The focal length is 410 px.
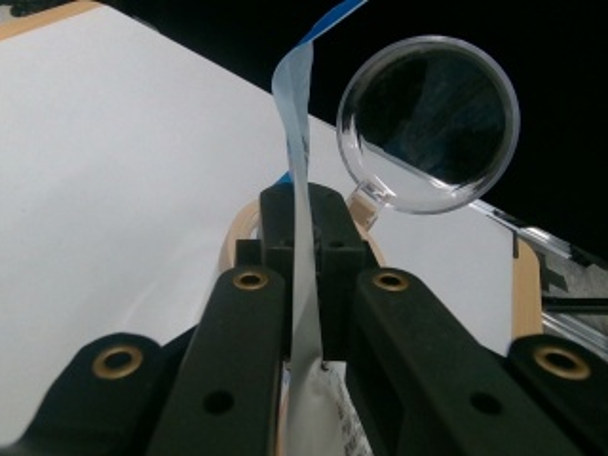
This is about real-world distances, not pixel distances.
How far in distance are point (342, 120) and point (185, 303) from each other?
0.480 ft

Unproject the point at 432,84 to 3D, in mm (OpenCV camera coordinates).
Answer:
(59, -66, 195)

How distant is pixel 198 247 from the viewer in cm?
28.4

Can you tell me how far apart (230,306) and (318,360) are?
2.8cm

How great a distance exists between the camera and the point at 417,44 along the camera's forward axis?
0.617 feet

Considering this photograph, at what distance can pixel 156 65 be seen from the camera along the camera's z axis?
40.0cm

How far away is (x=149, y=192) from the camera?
0.976 feet

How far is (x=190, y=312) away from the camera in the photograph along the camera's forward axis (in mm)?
253

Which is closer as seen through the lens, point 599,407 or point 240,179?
point 599,407

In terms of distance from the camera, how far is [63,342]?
0.21 m

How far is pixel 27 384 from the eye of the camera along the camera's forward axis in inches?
7.68

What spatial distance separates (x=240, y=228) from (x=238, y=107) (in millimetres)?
251

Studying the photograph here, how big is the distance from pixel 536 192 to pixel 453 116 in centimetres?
108.9

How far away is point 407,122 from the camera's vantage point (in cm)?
20.6

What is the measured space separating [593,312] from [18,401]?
5.140 ft

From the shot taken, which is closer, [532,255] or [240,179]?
[240,179]

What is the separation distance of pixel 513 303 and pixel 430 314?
1.147 ft

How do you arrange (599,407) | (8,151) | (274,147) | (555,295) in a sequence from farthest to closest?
1. (555,295)
2. (274,147)
3. (8,151)
4. (599,407)

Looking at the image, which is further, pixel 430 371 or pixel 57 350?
pixel 57 350

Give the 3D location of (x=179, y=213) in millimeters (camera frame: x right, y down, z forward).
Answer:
(-92, -11, 297)

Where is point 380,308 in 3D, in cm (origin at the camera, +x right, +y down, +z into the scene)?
(1.3, 1.4, 7.2)

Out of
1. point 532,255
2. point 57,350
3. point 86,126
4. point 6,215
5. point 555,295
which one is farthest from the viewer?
point 555,295

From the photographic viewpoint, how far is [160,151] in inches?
12.92
